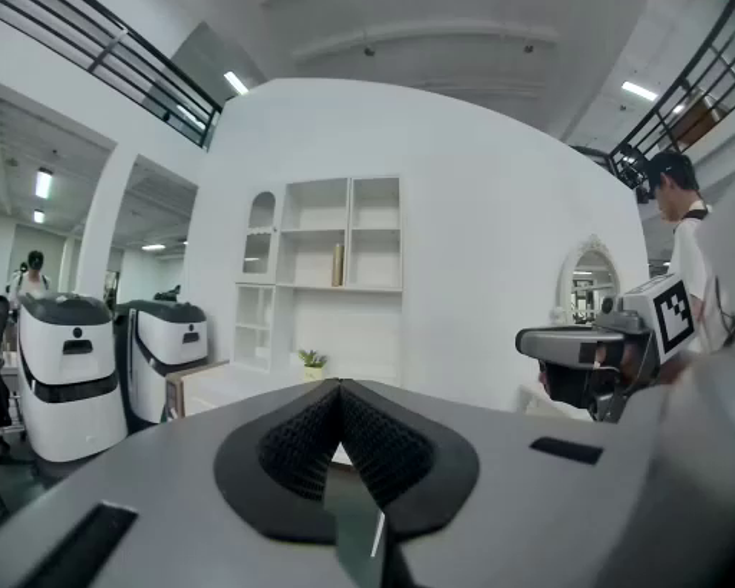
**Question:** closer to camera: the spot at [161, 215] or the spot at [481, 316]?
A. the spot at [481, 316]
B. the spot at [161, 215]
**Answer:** A. the spot at [481, 316]

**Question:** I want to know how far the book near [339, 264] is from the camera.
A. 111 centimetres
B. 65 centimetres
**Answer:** A. 111 centimetres

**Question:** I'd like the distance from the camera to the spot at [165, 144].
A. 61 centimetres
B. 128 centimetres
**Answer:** B. 128 centimetres

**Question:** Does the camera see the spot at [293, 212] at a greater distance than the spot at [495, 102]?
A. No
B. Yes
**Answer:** A. No

